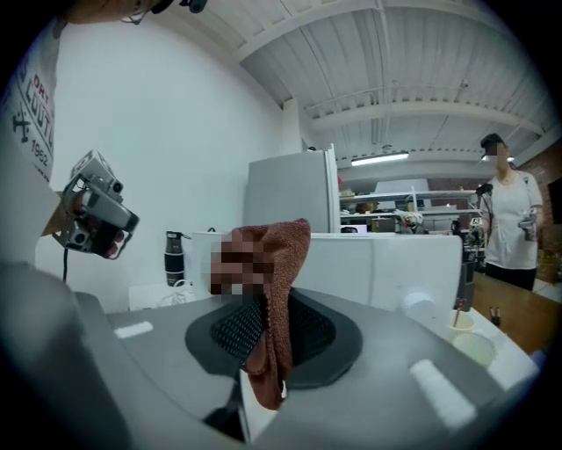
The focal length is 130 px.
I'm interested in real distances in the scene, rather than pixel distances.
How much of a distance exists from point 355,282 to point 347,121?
2.546 meters

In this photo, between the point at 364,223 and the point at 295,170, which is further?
the point at 364,223

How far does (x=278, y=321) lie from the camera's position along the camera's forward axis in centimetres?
8.3

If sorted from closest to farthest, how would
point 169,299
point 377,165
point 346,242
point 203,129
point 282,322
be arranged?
1. point 282,322
2. point 346,242
3. point 169,299
4. point 203,129
5. point 377,165

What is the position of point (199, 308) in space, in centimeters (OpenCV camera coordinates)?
(-4.7, 5.1, 6.3)

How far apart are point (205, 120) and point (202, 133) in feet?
0.351

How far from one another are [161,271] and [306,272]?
714mm

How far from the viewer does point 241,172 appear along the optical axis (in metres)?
0.959

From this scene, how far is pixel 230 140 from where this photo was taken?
0.863 m

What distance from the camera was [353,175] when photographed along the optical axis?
323.2cm

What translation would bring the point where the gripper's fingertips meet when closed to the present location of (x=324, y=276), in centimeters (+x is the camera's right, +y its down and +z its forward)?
(5.5, 0.6, 2.7)

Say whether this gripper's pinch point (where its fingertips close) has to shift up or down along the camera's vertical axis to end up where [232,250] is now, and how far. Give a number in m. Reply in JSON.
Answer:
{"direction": "up", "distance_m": 0.029}

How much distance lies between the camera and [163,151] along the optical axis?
0.496 metres

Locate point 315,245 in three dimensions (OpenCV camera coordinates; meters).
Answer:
(0.039, 0.026, 0.140)

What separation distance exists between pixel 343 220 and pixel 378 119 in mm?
2425

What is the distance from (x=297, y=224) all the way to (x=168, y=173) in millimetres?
756

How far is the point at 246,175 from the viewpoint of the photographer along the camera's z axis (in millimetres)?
1004

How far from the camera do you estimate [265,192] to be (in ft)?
2.622

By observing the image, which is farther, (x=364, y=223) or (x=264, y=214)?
(x=364, y=223)

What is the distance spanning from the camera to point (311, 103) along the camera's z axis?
1.598 m

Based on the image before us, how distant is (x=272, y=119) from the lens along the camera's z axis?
1350 mm

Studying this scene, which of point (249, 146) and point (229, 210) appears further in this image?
point (249, 146)

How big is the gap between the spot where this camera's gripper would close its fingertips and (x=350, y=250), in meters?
0.083

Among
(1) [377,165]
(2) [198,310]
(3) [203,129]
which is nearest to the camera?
(2) [198,310]

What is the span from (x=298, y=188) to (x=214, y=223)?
0.542 meters

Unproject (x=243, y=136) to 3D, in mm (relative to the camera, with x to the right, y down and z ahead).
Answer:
(-300, -709, 973)

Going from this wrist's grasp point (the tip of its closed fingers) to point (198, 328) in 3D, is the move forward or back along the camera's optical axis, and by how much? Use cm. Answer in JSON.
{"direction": "back", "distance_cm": 6.0}
